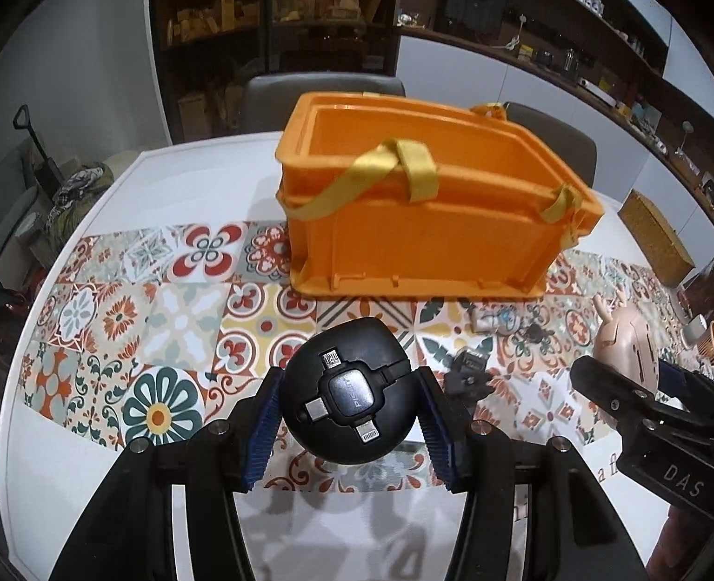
The distance between the lens and point column 183, row 289 is 268 mm.
The distance between the lens and point column 377, row 339 is 109 mm.
The distance between the lens and point column 205, row 105 is 839 mm.
The distance between the lens and point column 211, row 284 is 275 mm.
The distance between the lens and point column 179, row 164 is 436 mm.
